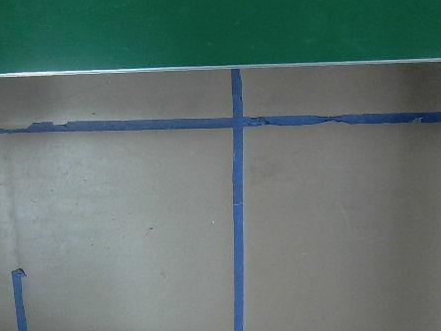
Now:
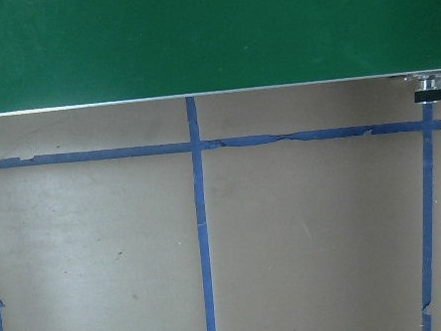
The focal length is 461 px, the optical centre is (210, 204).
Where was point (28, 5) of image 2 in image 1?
out of view
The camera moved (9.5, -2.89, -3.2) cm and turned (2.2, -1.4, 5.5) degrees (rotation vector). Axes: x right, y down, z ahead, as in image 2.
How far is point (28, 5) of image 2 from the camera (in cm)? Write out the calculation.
Same point in image 1: out of view, so can't triangulate
Depth by eye ≈ 40.7 cm
